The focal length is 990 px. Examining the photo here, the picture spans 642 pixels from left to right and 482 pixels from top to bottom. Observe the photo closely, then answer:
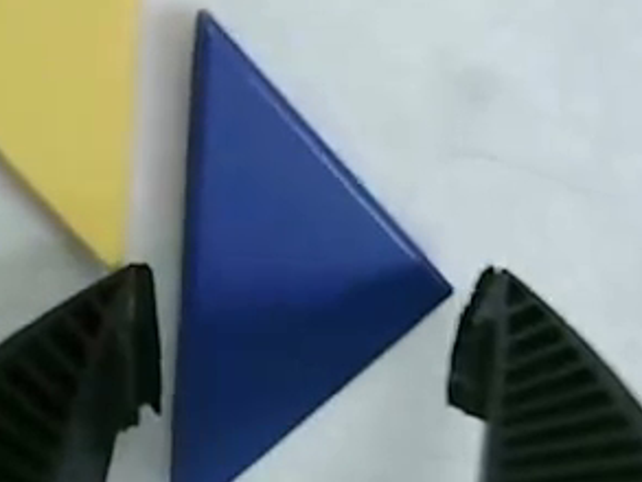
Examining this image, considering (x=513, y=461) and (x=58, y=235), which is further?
(x=58, y=235)

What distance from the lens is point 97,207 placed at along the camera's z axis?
124 mm

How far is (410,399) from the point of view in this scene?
0.14m

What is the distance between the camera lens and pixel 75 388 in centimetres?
10.5

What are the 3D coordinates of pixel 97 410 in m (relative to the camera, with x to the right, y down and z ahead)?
(-0.025, 0.019, 0.109)

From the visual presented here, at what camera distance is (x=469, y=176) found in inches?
5.37

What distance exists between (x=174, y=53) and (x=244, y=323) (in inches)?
1.40

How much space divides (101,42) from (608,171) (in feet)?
0.23

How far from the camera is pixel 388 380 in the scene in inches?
5.60

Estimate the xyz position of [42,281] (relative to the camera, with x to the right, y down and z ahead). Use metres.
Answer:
(-0.037, 0.005, 0.130)

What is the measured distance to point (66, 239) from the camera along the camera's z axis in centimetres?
12.8

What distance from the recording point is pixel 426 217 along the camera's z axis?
0.14m

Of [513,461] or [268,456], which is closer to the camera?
[513,461]

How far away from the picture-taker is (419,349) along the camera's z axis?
0.464 feet

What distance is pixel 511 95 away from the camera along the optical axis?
5.29 inches

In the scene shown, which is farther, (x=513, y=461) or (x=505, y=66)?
(x=505, y=66)

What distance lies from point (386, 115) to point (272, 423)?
0.04 m

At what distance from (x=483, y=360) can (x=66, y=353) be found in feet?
0.16

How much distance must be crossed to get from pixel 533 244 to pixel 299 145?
0.129ft

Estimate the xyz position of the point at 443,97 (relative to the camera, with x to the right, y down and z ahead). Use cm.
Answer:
(1.6, -1.9, 13.3)

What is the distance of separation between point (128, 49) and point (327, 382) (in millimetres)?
50
